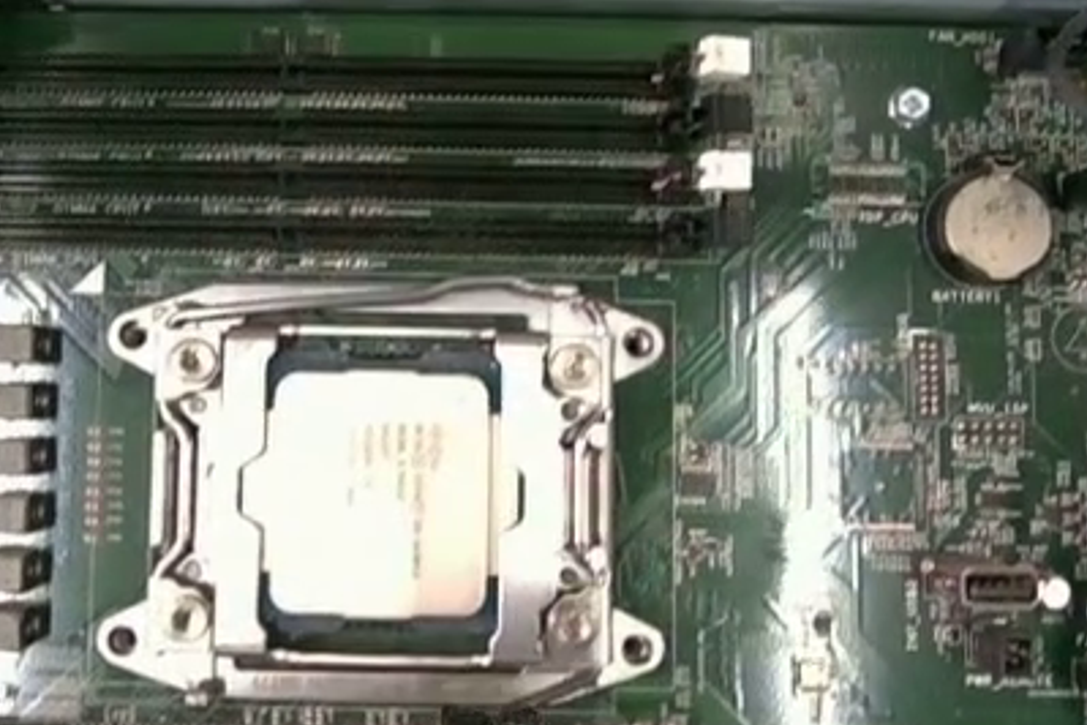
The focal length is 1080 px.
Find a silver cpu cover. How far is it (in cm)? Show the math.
Location: (385, 456)
Edge pixels: (153, 491), (611, 491)
Size in the image = 611 − 153 = 458 px
Actual size ≈ 8.2 cm
Distance = focal length × actual size / size in the image = 1080 × 8.2 / 458 = 19.3 cm
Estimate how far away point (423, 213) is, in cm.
20.2
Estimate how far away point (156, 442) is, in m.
0.20
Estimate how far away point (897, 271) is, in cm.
20.3
